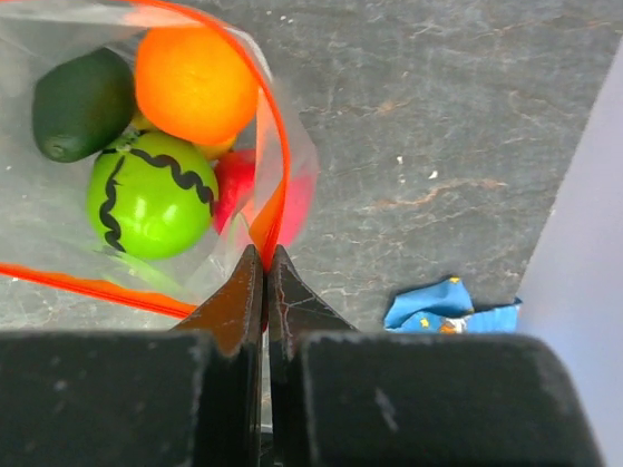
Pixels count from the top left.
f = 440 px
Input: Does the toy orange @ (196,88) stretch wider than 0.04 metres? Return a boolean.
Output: True
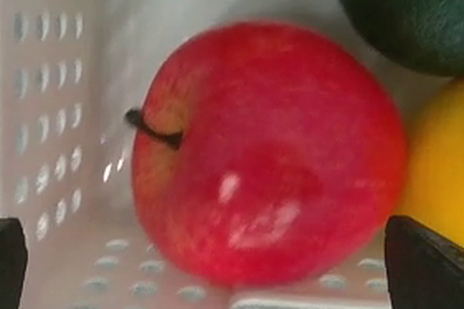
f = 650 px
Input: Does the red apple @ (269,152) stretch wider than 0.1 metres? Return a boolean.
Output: False
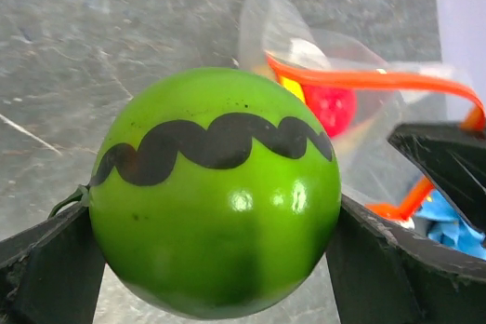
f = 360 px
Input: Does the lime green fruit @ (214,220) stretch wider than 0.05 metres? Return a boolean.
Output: True
